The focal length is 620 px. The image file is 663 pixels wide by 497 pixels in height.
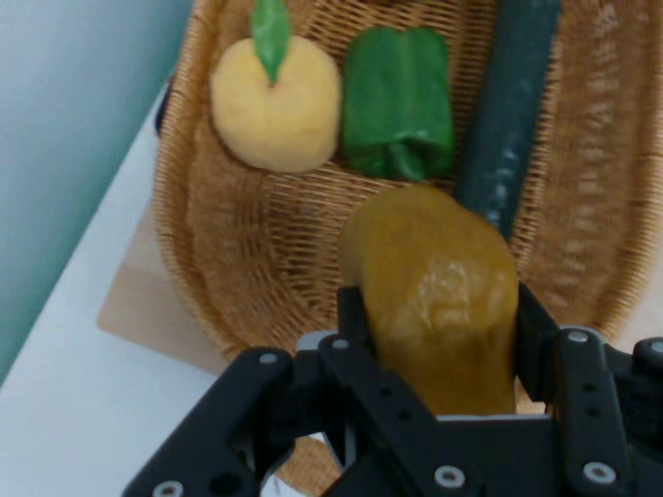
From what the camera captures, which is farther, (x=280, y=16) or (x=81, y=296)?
(x=81, y=296)

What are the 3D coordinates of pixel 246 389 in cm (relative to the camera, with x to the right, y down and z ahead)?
(-1.8, 2.9, 12.9)

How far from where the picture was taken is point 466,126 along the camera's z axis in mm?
385

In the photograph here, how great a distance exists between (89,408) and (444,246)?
31.2 centimetres

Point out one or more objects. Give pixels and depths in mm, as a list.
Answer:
- brownish-yellow potato (435, 295): 167 mm

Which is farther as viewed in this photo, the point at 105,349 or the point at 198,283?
the point at 105,349

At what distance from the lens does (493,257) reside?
6.91 inches

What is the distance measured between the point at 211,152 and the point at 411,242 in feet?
0.80

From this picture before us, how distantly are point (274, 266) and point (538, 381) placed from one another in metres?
0.25

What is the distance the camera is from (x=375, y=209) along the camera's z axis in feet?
0.66

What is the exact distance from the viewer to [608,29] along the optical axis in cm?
39.0

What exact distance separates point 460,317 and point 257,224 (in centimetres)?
25.5

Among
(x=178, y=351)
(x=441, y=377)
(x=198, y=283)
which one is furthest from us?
(x=178, y=351)

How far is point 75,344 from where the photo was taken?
425 mm

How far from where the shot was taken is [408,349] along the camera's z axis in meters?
0.16

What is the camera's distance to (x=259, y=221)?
1.327 feet

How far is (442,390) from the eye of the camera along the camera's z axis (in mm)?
167

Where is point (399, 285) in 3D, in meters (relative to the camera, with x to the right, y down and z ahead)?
(0.018, 0.010, 0.170)
